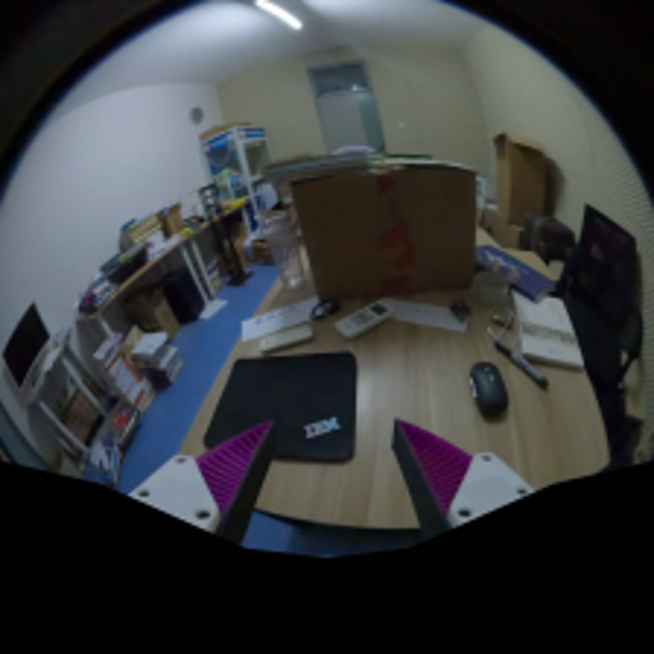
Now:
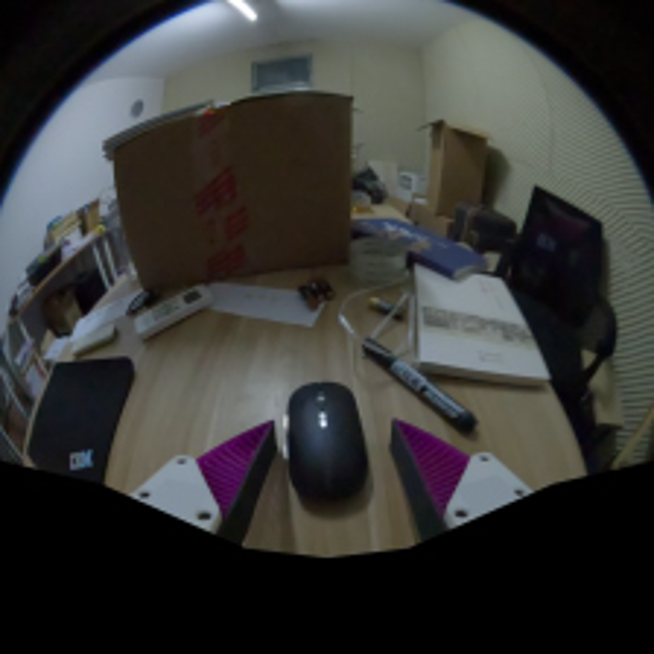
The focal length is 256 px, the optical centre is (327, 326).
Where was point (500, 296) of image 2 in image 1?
[561, 314]
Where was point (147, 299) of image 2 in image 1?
[331, 308]
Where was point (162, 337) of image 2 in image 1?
[364, 338]
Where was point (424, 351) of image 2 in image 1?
[524, 347]
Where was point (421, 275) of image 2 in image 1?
[517, 300]
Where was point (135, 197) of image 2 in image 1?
[323, 230]
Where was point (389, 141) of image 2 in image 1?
[455, 145]
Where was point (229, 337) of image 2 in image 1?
[418, 338]
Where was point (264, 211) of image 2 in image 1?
[425, 252]
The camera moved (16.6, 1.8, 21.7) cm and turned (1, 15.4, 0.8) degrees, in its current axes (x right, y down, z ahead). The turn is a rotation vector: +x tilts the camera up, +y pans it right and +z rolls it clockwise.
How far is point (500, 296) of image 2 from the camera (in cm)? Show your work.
Match in image 1: (561, 314)
Lens distortion: too large to triangulate
Depth by eye ≈ 33.3 cm
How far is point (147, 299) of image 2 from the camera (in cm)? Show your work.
Match in image 1: (331, 308)
Lens distortion: too large to triangulate
Depth by eye ≈ 36.3 cm
